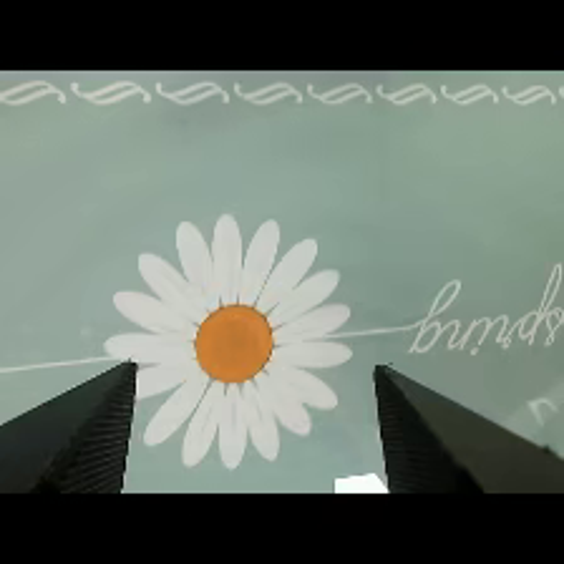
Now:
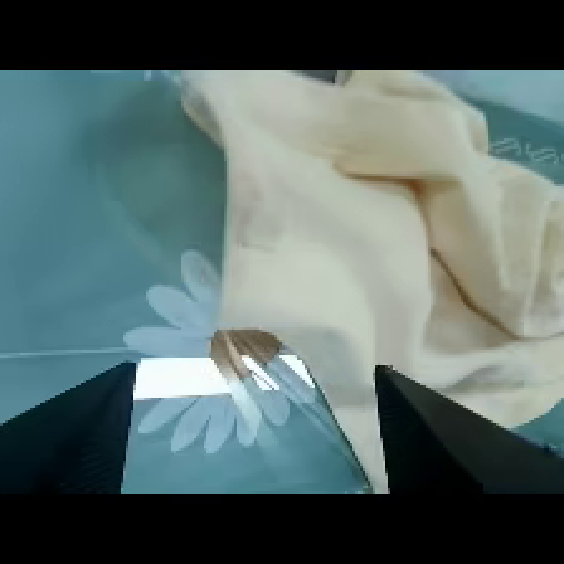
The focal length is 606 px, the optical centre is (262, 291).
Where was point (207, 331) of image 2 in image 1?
[188, 333]
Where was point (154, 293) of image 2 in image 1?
[124, 300]
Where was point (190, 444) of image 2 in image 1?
[202, 455]
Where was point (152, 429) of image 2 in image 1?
[156, 439]
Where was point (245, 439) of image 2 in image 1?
[265, 449]
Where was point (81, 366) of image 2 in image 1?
[71, 377]
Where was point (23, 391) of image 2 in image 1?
[22, 405]
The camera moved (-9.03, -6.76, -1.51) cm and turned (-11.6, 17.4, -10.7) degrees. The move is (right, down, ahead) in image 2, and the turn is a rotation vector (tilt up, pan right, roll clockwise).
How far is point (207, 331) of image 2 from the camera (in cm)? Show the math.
In image 1: (188, 333)
Lens distortion: small
With the camera's turn undone = (188, 333) rotated by (11.6, -17.4, 10.7) degrees = (-9, 173)
Disparity in x = -9 - 207 = -216 px
Pixels from centre = -9 - 262 = -271 px
Depth = (focal length · move right - pixels from centre · move ahead) / disparity = (606 · (-9.03) - (-271) · (-1.51)) / (-216) = (-5472.18 - 409.21) / (-216) = -5881.39 / (-216) = 27.2 cm
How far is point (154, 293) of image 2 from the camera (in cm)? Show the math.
In image 1: (124, 300)
Lens distortion: small
With the camera's turn undone = (124, 300) rotated by (11.6, -17.4, 10.7) degrees = (-83, 119)
Disparity in x = -83 - 154 = -237 px
Pixels from centre = -83 - 262 = -345 px
Depth = (focal length · move right - pixels from centre · move ahead) / disparity = (606 · (-9.03) - (-345) · (-1.51)) / (-237) = (-5472.18 - 520.95) / (-237) = -5993.13 / (-237) = 25.3 cm
